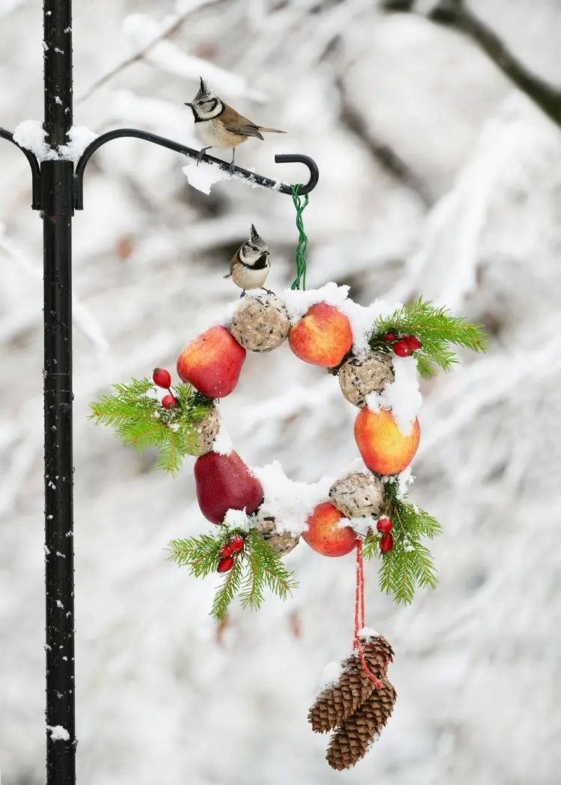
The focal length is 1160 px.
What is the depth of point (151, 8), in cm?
188.3
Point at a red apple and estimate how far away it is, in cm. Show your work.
Pixel: (212, 362)
Edge pixels: (199, 391), (227, 330)
Size in pixels = sqrt((227 - 199)^2 + (391 - 330)^2) = 67 px
Actual size: about 7.0 cm
Distance from the camera = focal length * actual size / size in pixels = 1160 * 7.0 / 67 = 121.2 cm
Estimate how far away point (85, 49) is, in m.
1.850
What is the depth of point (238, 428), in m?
1.867
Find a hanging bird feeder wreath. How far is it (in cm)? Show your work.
Pixel: (302, 508)
Edge pixels: (295, 186), (342, 767)
Size in pixels = sqrt((342 - 295)^2 + (767 - 186)^2) = 583 px
Actual size: about 61.4 cm
Distance from the camera = focal length * actual size / size in pixels = 1160 * 61.4 / 583 = 122.2 cm
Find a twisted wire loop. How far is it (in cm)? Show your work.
Pixel: (300, 238)
Edge pixels: (299, 185), (301, 288)
Size in pixels = sqrt((301 - 299)^2 + (288 - 185)^2) = 103 px
Actual size: about 11.1 cm
Distance from the camera = focal length * actual size / size in pixels = 1160 * 11.1 / 103 = 125.0 cm
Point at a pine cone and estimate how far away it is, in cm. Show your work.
Pixel: (360, 728)
Edge pixels: (331, 768), (392, 685)
Size in pixels = sqrt((392 - 331)^2 + (768 - 685)^2) = 103 px
Actual size: about 11.1 cm
Distance from the camera = focal length * actual size / size in pixels = 1160 * 11.1 / 103 = 125.0 cm
